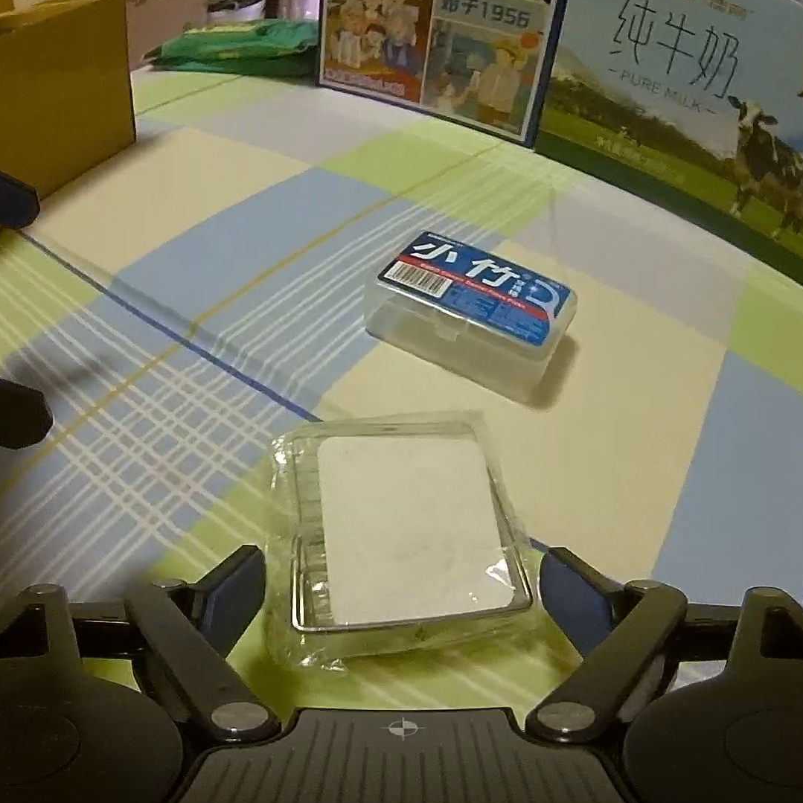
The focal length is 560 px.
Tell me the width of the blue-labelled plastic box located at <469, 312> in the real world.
8.0 cm
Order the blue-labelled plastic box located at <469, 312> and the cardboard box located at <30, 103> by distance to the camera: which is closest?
the blue-labelled plastic box
